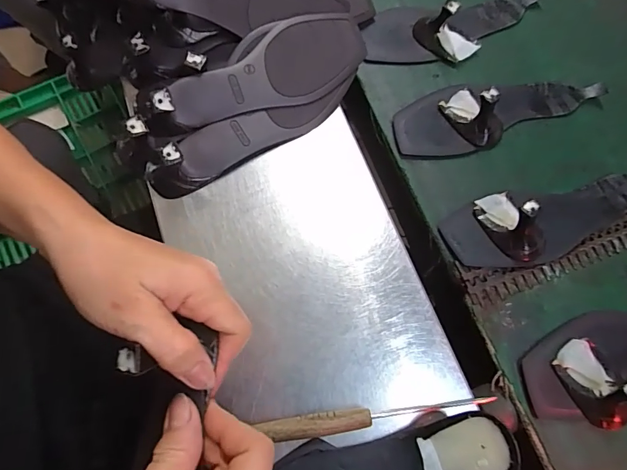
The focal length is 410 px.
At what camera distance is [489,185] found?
15.85 inches

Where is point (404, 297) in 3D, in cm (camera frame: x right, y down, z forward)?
(7.8, 5.3, 34.7)

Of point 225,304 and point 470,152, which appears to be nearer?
point 225,304

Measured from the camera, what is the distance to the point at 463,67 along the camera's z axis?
17.77 inches

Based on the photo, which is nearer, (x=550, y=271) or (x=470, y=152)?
(x=550, y=271)

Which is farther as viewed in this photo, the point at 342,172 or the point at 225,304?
the point at 342,172

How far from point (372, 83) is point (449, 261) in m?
0.21

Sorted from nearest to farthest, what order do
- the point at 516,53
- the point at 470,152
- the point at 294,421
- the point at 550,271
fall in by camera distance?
the point at 294,421, the point at 550,271, the point at 470,152, the point at 516,53

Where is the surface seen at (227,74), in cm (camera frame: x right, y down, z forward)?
(-7.8, -14.6, 38.2)

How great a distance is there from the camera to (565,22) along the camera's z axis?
47.7 cm

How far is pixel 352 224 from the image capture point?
0.37m

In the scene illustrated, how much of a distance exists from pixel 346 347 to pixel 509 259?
17.1 centimetres

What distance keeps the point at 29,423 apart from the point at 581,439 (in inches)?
15.12

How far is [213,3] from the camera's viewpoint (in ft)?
1.24

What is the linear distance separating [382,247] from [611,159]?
0.27 meters

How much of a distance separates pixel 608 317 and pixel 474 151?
19.7cm

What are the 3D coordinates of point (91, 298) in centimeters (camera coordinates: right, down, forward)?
(-11.7, 3.4, 22.2)

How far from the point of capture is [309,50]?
15.99 inches

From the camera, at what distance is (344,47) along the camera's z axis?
0.42 metres

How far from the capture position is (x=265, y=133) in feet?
1.28

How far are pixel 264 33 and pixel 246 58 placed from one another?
35 millimetres

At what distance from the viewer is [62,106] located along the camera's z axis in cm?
67.5

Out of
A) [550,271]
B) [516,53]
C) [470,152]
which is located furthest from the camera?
[516,53]
